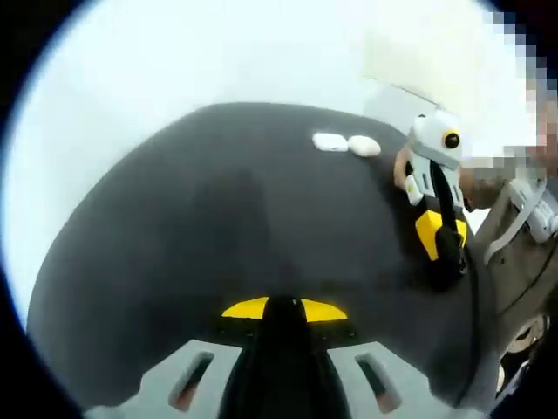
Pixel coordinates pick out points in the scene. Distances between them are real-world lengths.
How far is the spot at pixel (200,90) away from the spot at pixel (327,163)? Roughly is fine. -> Roughly 0.56 meters.
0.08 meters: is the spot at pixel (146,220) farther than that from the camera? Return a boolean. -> True
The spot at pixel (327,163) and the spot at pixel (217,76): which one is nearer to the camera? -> The spot at pixel (327,163).
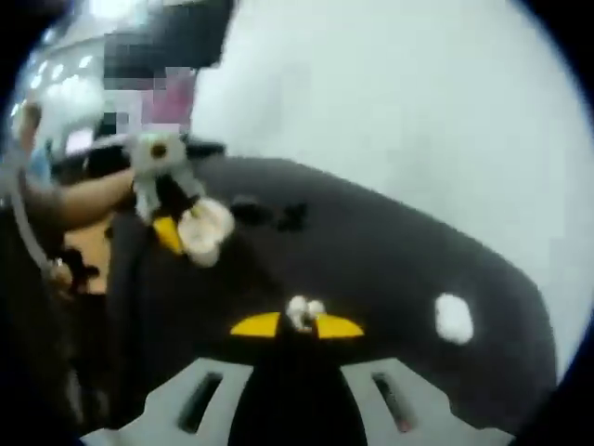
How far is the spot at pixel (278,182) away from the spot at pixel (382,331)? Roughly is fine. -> Roughly 0.43 meters.
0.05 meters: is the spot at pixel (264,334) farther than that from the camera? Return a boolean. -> True
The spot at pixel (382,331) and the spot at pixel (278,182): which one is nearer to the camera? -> The spot at pixel (382,331).
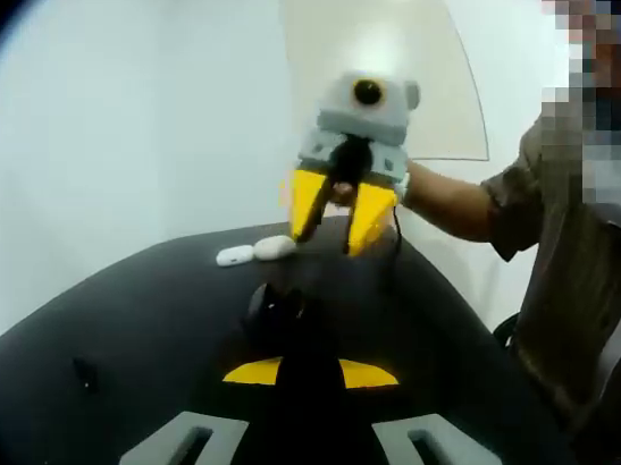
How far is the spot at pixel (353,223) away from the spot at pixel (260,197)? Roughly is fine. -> Roughly 0.61 meters.
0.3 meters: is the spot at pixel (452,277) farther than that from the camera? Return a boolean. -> True
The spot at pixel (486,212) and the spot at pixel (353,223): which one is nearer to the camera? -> The spot at pixel (353,223).
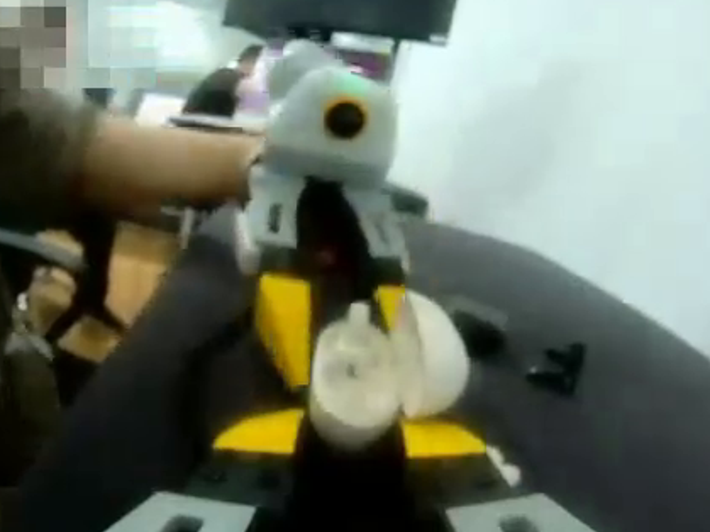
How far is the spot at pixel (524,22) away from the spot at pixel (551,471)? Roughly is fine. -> Roughly 1.24 meters.
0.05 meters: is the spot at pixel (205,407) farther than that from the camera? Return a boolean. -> True
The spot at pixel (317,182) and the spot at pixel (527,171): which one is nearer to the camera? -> The spot at pixel (317,182).
